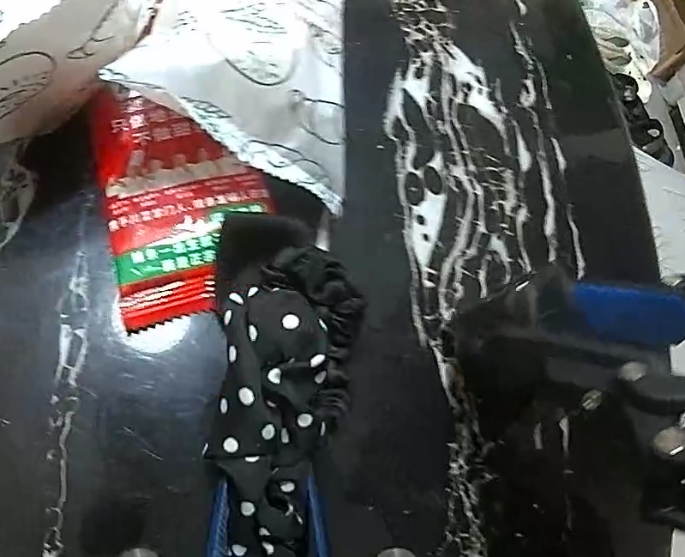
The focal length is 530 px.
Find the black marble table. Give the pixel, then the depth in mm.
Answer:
(488, 148), 225 mm

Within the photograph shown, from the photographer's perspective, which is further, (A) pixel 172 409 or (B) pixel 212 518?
(A) pixel 172 409

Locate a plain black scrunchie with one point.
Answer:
(333,311)

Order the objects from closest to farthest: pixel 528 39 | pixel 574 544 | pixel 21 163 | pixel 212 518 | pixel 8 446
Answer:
pixel 212 518 → pixel 8 446 → pixel 21 163 → pixel 574 544 → pixel 528 39

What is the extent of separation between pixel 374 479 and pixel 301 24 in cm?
15.1

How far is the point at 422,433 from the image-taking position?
17.8 centimetres

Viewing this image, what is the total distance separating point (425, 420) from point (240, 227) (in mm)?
92

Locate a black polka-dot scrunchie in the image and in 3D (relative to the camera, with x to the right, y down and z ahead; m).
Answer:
(267,381), at (-0.014, 0.020, 0.099)

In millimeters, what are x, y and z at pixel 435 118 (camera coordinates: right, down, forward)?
(41, -69, 220)

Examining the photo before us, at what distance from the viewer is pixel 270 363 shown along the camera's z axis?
10.0 cm

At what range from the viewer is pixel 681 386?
0.357 ft

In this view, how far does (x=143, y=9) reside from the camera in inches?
5.17

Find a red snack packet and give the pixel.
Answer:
(170, 216)

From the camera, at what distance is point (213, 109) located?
13.7cm

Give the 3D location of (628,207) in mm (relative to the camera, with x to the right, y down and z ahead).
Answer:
(153, -40, 249)

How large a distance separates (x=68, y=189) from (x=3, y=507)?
111 millimetres

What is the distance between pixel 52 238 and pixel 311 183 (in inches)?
3.50

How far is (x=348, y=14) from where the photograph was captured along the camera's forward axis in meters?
0.224

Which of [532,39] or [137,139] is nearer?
[137,139]

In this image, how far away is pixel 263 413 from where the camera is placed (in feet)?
0.321

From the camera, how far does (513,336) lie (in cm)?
14.3
